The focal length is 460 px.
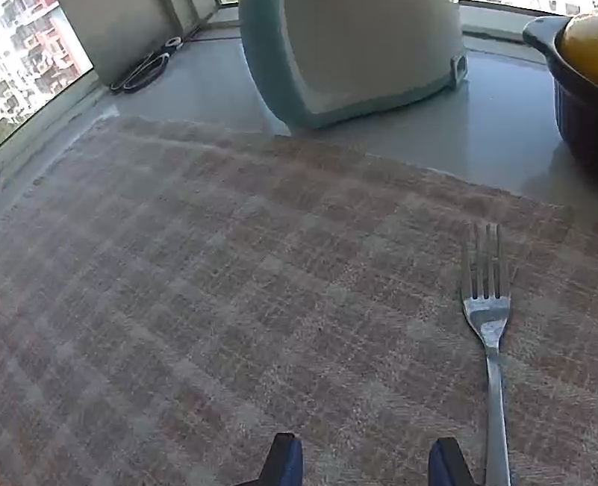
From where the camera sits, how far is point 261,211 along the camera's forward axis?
304 mm

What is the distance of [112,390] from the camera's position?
0.24 meters

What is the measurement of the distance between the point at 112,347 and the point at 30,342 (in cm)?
9.1

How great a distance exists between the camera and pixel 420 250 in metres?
0.24

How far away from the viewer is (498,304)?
0.673 ft

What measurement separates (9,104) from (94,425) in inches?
22.09

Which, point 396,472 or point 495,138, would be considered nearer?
point 396,472

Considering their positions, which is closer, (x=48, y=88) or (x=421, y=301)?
(x=421, y=301)

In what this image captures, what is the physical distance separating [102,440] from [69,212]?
25.2 cm

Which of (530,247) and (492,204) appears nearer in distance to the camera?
(530,247)

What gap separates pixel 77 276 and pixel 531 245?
31.2cm

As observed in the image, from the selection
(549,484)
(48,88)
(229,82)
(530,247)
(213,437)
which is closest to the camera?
(549,484)

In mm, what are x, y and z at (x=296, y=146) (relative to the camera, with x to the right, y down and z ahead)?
(-3, -73, 345)

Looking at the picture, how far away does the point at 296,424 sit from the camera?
0.20 metres

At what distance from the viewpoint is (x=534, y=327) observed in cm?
19.2

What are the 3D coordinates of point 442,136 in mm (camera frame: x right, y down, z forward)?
(99, -79, 312)

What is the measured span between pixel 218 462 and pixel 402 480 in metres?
0.09

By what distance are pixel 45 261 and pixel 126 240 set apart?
96mm

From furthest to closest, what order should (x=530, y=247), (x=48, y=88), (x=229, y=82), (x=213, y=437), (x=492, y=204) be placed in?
1. (x=48, y=88)
2. (x=229, y=82)
3. (x=492, y=204)
4. (x=530, y=247)
5. (x=213, y=437)

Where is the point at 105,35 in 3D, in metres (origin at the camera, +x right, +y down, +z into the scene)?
(-0.287, -0.313, 0.586)

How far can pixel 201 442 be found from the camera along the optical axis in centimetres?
20.3

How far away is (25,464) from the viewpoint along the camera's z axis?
0.735 ft

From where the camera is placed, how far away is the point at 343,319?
0.23m
